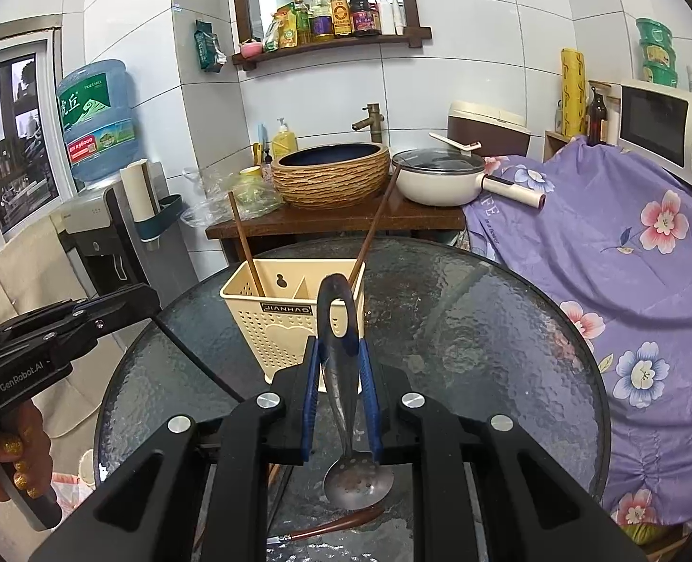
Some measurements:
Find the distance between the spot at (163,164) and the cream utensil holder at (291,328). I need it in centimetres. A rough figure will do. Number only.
89
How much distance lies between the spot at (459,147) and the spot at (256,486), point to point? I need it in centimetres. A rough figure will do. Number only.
89
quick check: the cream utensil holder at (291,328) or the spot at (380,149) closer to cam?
cream utensil holder at (291,328)
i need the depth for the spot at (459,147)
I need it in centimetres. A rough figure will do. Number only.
75
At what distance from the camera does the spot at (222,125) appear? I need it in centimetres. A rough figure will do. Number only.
92
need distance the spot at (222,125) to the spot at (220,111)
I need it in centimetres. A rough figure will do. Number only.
6
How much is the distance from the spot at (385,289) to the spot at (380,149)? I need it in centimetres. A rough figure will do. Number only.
55
